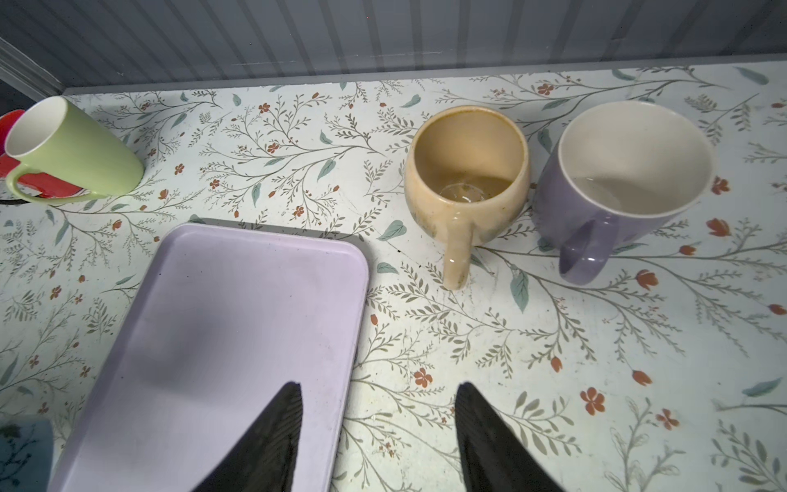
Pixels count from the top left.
1. For the tan mug @ (468, 158) to have a larger x coordinate than the purple mug @ (629, 169), which way must the x-axis increase across the image: right or left?
Left.
2. If a spotlight crossed the photo starting at the right edge, would it light the purple mug @ (629, 169) before or after lighting the centre?
Before.
